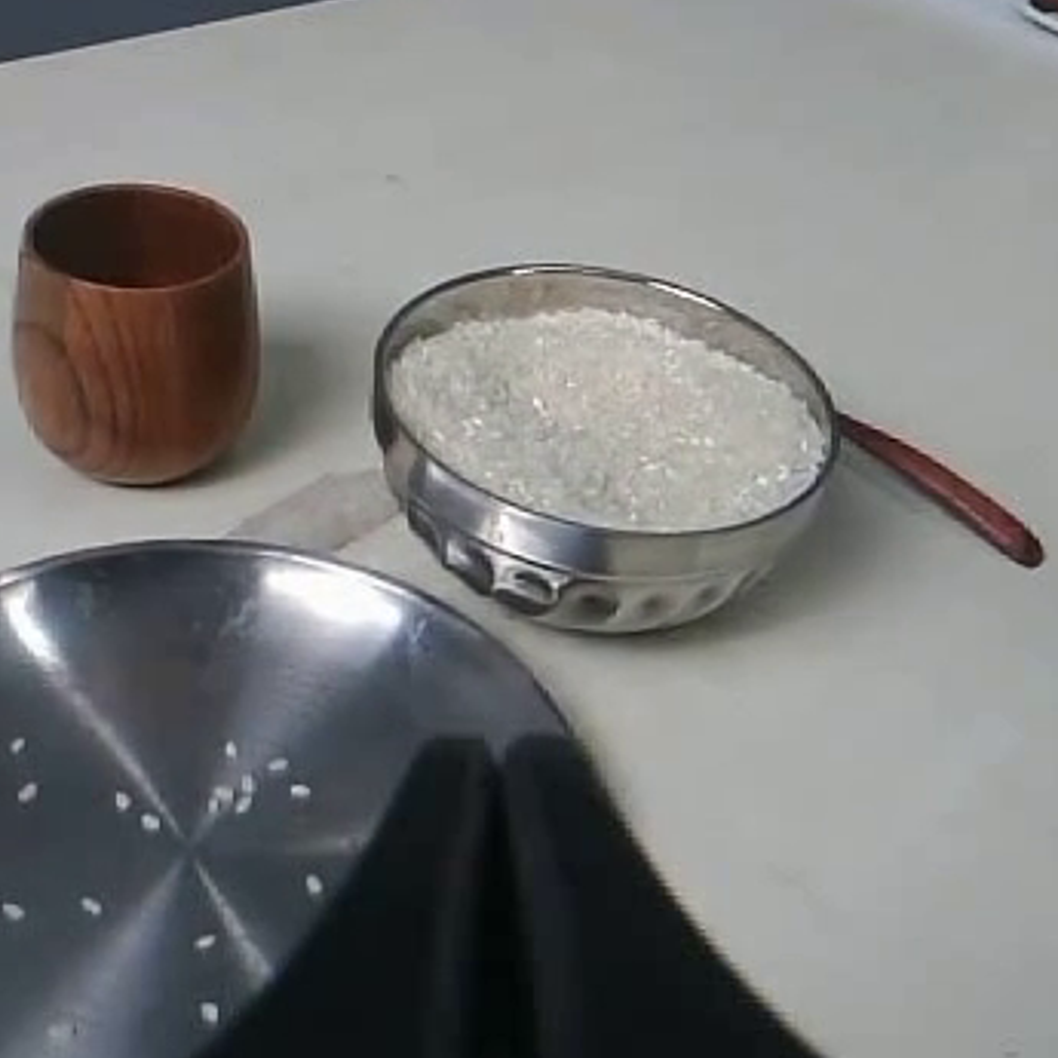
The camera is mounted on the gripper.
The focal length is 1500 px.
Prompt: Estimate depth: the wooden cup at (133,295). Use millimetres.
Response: About 428 mm.

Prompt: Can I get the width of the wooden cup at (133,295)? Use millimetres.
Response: About 72 mm.

